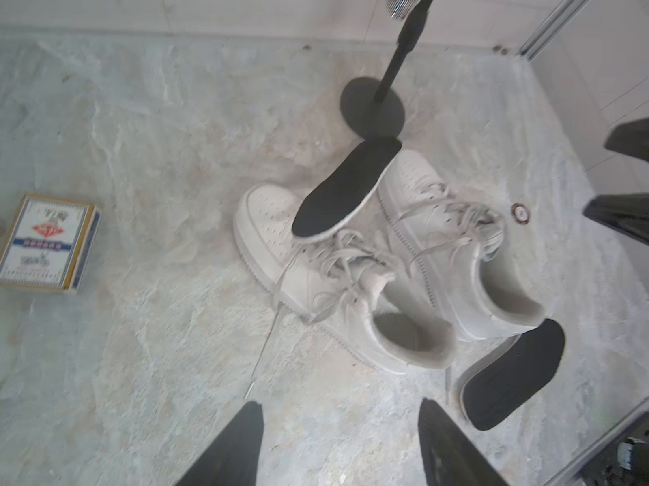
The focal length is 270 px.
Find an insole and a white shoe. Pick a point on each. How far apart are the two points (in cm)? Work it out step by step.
Insole: pixel (504, 385), depth ≈ 38.5 cm
White shoe: pixel (450, 233), depth ≈ 32.9 cm
Gap in the image plane ≈ 22.0 cm
Depth gap = 38.5 - 32.9 = 5.6 cm
Distance = √(gap in the image plane² + depth gap²) = √(22.0² + 5.6²) = 22.7 cm
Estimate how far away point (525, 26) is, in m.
0.599
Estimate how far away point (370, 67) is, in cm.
48.6
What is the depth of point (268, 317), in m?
0.322
